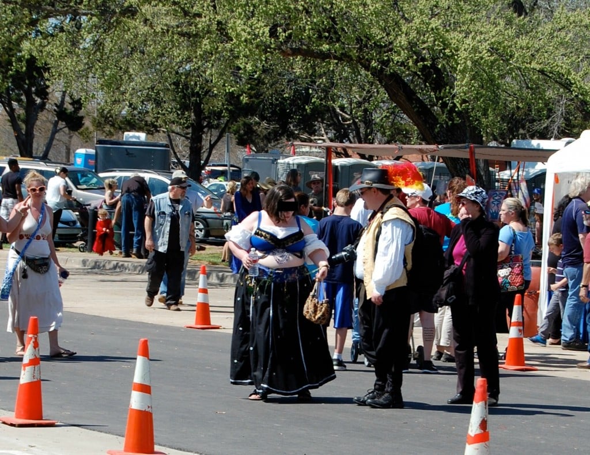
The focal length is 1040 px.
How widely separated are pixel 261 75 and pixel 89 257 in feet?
18.2

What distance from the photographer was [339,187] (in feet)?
100

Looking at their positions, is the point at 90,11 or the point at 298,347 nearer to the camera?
the point at 298,347

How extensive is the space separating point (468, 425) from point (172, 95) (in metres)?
38.2

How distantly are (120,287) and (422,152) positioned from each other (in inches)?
228

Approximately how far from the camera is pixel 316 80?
91.1 feet

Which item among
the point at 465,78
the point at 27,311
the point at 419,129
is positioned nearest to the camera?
the point at 27,311

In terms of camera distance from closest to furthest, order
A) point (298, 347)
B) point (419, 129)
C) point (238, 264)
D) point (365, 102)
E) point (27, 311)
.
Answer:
point (298, 347) < point (27, 311) < point (238, 264) < point (419, 129) < point (365, 102)

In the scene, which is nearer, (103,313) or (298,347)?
(298,347)

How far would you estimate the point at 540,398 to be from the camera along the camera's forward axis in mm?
8938

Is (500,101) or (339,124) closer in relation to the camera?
(500,101)

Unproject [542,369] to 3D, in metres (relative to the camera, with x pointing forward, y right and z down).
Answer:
(10.80, 2.57, 1.47)

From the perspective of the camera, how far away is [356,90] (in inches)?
993

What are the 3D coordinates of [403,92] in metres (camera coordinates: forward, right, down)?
(20.91, 2.17, -2.71)

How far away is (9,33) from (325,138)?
101ft

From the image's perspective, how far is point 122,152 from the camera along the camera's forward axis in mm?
41406

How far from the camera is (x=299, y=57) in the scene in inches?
827

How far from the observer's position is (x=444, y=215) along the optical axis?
10.6m

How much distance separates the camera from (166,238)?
46.6ft

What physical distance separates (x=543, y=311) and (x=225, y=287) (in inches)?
281

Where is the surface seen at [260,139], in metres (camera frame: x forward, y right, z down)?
(52.84, -1.74, -4.49)

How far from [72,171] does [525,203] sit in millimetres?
12937

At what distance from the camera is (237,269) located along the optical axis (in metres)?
14.2
